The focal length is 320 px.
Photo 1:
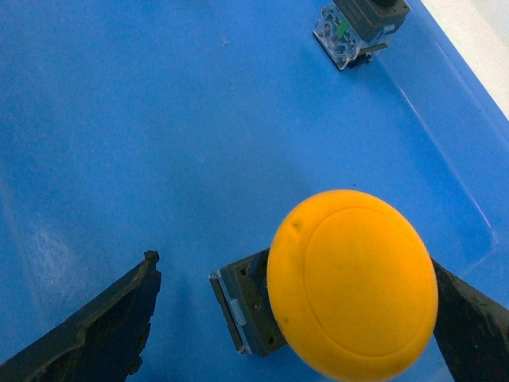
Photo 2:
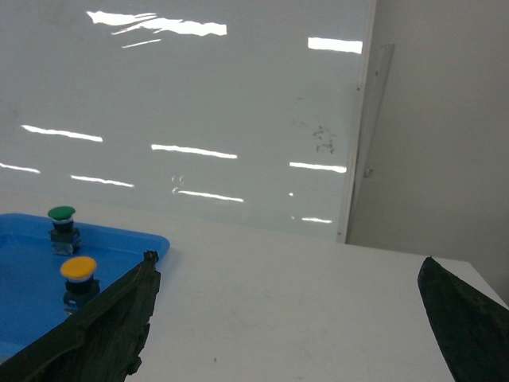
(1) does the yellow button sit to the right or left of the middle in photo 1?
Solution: right
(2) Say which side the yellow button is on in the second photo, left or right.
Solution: left
